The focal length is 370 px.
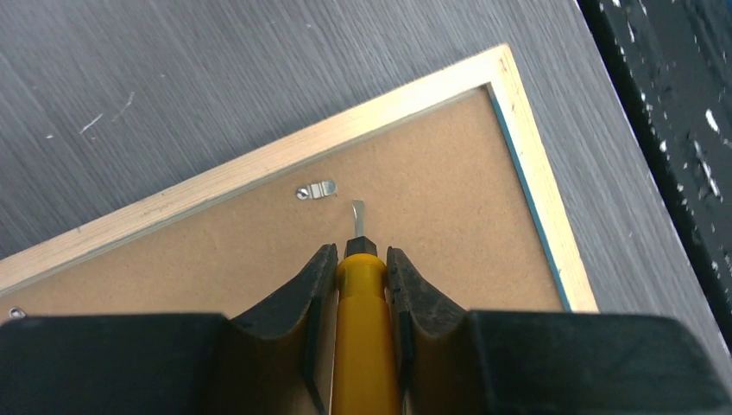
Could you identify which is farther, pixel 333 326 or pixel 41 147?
pixel 41 147

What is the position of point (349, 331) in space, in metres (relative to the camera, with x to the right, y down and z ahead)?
(-0.004, 0.033, 0.101)

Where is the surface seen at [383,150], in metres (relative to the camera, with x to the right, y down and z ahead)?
(0.010, -0.032, 0.201)

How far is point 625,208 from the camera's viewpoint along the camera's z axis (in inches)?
8.58

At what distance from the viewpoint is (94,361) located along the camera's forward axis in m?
0.031

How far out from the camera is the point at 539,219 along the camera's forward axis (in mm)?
199

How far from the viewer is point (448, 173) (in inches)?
8.01

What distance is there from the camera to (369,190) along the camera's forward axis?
0.670 feet

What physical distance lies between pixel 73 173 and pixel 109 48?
0.236 feet

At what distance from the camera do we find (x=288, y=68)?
7.98 inches

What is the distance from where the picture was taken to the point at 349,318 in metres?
0.104

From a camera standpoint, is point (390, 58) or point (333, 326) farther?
point (390, 58)

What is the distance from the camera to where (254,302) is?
0.212 m

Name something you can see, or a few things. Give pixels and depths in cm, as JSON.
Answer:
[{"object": "yellow-handled screwdriver", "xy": [362, 337], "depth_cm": 9.8}, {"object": "black rail", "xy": [682, 130], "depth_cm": 21.1}]

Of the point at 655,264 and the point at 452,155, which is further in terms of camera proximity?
the point at 655,264

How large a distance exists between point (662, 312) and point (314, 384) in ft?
0.795

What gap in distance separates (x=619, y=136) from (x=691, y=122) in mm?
42

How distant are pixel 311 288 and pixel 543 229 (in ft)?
0.491
